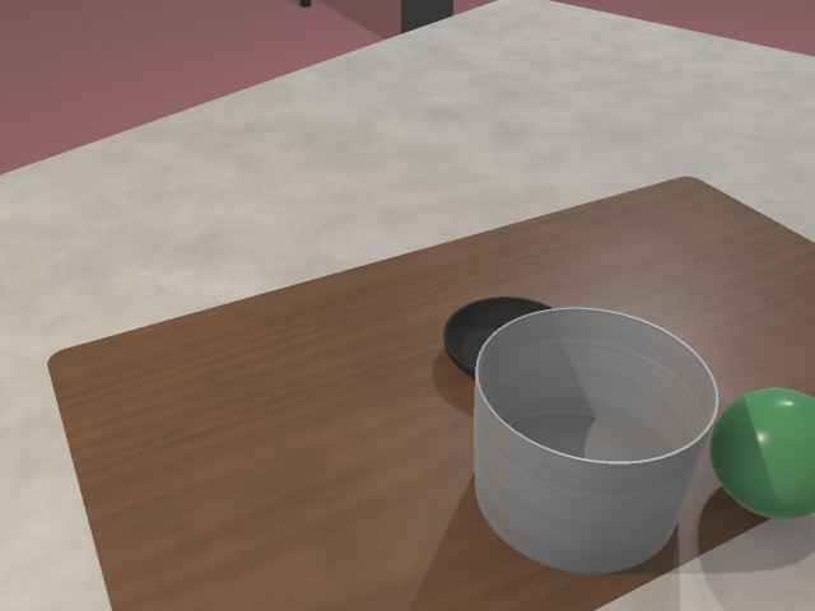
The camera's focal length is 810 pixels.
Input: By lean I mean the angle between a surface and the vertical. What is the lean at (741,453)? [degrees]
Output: 24
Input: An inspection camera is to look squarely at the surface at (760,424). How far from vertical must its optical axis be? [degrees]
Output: 36
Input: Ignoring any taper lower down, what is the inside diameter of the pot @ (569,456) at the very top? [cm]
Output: 10.9
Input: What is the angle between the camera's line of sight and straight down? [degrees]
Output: 55
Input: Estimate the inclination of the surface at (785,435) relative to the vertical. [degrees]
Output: 55
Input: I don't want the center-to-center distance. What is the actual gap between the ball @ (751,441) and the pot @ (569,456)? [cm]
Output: 1.0
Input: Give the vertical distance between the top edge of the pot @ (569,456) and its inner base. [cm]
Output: 7.2
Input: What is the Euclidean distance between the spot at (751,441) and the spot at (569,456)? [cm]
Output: 10.3
